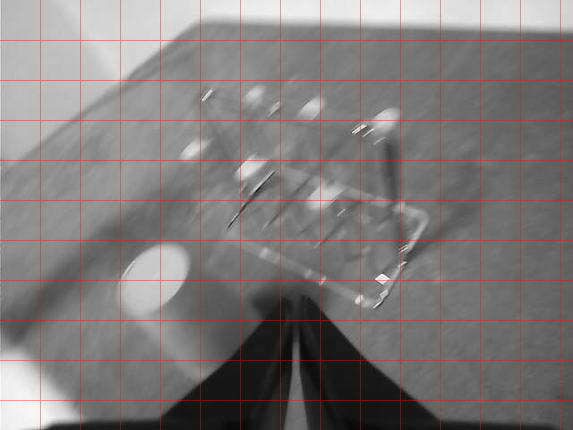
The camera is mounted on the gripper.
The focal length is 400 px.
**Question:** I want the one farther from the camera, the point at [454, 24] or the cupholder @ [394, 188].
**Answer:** The point at [454, 24]

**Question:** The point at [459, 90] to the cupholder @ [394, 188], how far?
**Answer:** ~321 mm

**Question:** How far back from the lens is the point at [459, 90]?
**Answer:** ~580 mm

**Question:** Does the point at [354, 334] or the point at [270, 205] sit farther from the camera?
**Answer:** The point at [270, 205]

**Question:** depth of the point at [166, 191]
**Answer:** ~614 mm

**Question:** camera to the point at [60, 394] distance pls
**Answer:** ~436 mm

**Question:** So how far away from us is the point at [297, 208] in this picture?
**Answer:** ~519 mm

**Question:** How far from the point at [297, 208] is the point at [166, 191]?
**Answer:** ~222 mm

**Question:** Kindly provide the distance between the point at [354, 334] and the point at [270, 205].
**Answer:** ~212 mm

